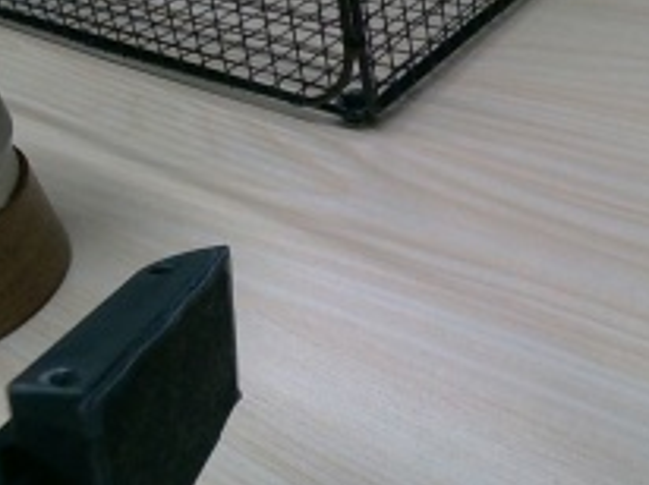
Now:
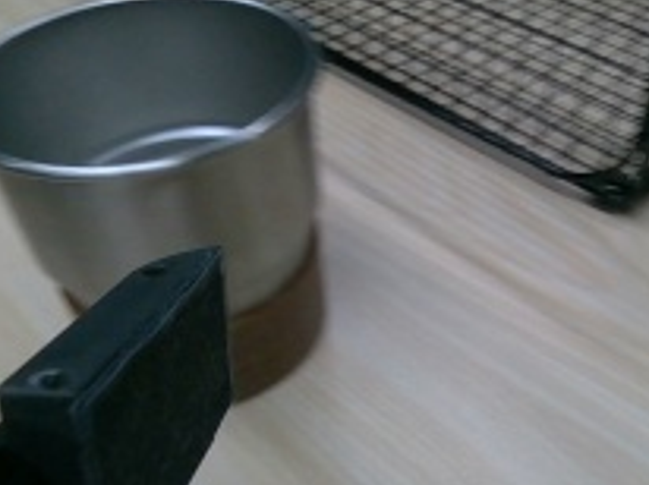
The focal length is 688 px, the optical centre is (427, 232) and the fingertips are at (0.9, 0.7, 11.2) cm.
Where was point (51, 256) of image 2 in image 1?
out of view
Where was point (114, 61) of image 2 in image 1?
out of view
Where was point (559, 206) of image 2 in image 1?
[308, 131]
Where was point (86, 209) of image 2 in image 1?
out of view
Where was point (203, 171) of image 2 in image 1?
out of view
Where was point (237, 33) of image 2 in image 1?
out of view
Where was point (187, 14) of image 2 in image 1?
out of view
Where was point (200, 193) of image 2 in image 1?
out of view
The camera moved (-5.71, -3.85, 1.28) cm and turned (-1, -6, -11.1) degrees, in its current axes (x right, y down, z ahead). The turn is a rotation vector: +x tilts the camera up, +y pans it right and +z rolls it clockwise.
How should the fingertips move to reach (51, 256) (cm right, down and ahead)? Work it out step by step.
Match in image 1: out of view, so can't triangulate
Depth by eye ~ 14.6 cm
Right of the camera = (x - centre x) * depth / focal length = (51 - 427) * 14.6 / 688 = -8.0 cm
Down from the camera = (y - centre y) * depth / focal length = (256 - 232) * 14.6 / 688 = 0.5 cm
From the fingertips = (right, down, depth) - fingertips = (-8.0, 0.5, 14.6) - (0.9, 0.7, 11.2) = (-8.9, -0.2, 3.4) cm
Would the fingertips close on that exact spot? no
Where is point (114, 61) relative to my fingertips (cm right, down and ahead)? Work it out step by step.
Match in image 1: out of view, so can't triangulate
Depth by eye ~ 18.4 cm
Right of the camera = (x - centre x) * depth / focal length = (114 - 427) * 18.4 / 688 = -8.4 cm
Down from the camera = (y - centre y) * depth / focal length = (61 - 232) * 18.4 / 688 = -4.6 cm
From the fingertips = (right, down, depth) - fingertips = (-8.4, -4.6, 18.4) - (0.9, 0.7, 11.2) = (-9.3, -5.3, 7.2) cm
Would the fingertips close on that exact spot? no
